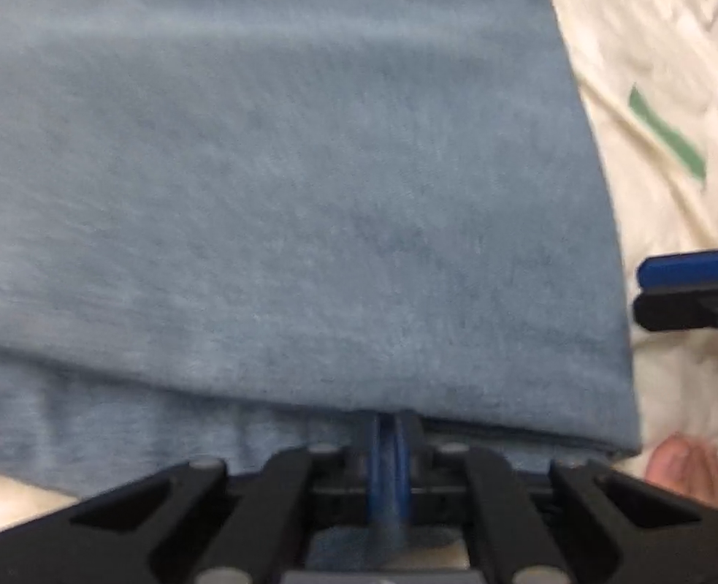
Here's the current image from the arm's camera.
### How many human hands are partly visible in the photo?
Part of one hand is visible.

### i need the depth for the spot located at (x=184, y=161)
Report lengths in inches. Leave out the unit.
6.1

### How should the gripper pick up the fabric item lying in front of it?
Pinch it by an edge

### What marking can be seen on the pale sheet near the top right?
A green stripe

